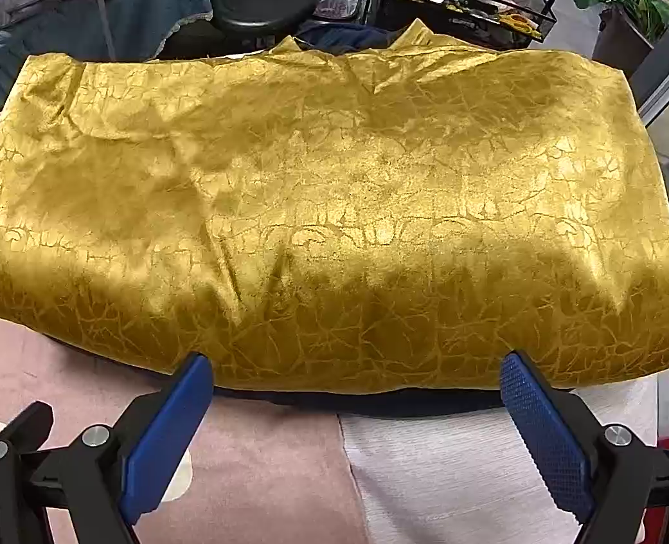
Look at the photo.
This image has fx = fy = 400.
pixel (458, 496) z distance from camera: 10.5 inches.
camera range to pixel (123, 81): 9.6 inches.
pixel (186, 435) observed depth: 3.7 inches.
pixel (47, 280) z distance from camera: 7.3 inches.
